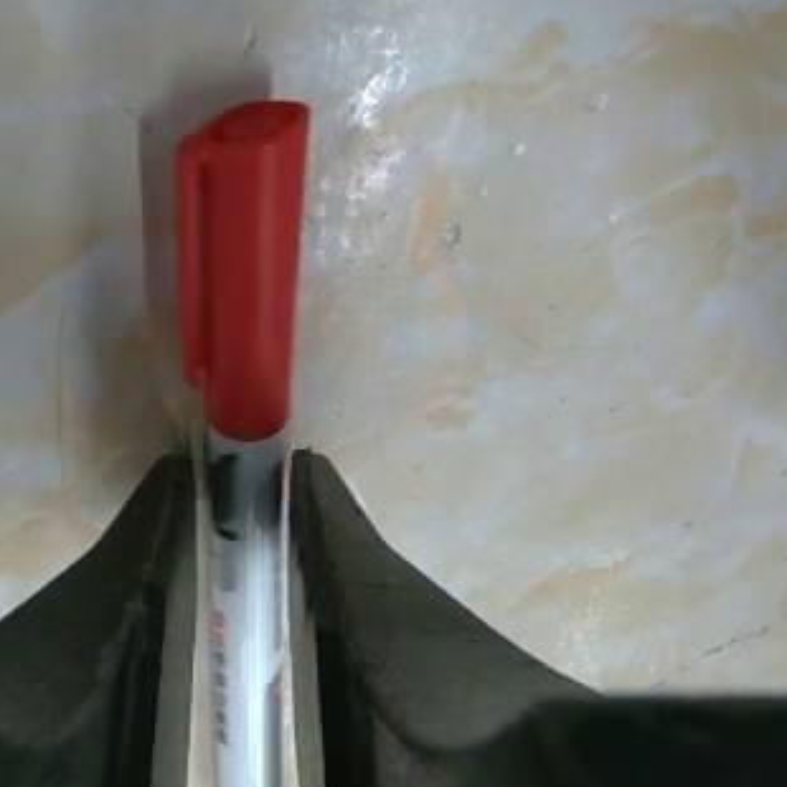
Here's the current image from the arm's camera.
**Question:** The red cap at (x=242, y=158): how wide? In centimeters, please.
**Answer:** I'd estimate 1.4 centimeters.

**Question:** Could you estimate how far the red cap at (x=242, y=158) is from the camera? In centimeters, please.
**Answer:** I'd estimate 11.9 centimeters.

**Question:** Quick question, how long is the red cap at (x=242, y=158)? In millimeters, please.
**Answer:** My estimate is 42 millimeters.

